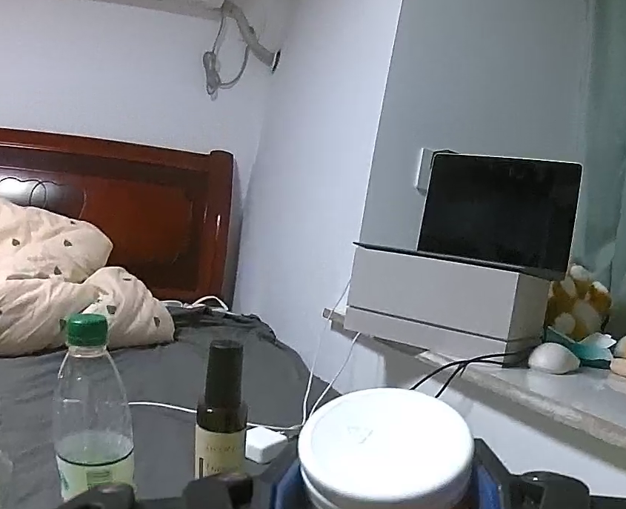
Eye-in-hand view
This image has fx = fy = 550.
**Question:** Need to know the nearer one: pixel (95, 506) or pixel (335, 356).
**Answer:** Pixel (95, 506).

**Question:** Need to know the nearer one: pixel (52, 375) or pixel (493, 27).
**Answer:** Pixel (52, 375).

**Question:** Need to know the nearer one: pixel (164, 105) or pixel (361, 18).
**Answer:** Pixel (361, 18).

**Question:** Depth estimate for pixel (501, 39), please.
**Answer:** Approximately 1206 millimeters.

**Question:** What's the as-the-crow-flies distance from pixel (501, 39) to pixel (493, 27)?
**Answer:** Approximately 35 millimeters.

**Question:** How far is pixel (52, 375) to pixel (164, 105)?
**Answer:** Approximately 1443 millimeters.

